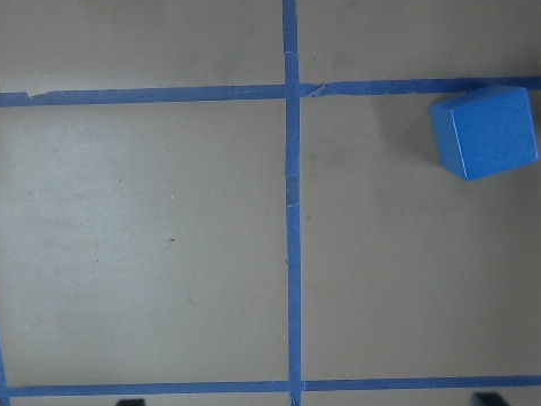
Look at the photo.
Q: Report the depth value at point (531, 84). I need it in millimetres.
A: ~381 millimetres
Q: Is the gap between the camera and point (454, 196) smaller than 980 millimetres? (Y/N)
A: Y
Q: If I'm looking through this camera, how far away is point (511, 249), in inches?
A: ~16.2 inches
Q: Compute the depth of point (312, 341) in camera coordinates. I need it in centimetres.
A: ~43.0 centimetres
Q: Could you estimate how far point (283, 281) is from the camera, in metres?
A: ~0.417 metres
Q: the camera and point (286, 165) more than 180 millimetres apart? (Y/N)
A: Y
